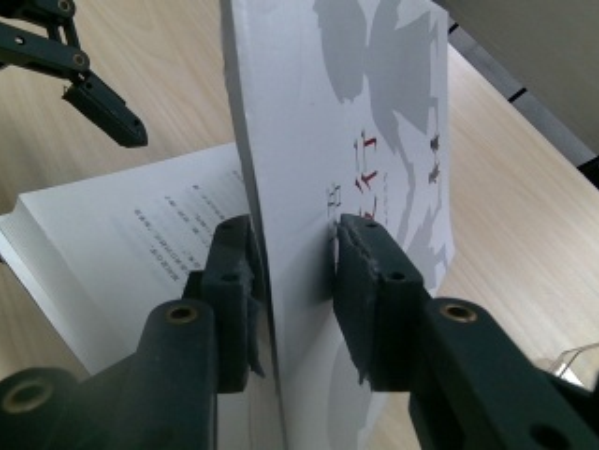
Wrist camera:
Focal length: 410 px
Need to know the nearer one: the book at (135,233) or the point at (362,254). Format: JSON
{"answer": "point at (362,254)"}

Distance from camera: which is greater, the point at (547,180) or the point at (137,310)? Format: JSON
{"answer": "point at (547,180)"}

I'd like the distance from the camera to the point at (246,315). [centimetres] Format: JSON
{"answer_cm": 7.6}

